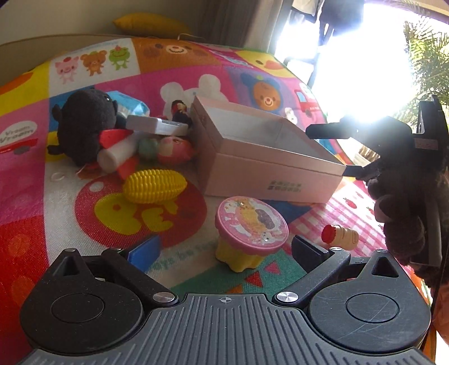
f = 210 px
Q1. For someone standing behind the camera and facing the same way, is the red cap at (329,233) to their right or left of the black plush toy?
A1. right

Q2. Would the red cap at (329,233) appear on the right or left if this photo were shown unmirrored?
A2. right

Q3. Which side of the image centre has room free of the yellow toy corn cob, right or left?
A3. right

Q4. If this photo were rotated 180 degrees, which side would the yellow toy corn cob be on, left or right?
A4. right

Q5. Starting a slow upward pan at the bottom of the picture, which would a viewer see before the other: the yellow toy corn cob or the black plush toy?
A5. the yellow toy corn cob

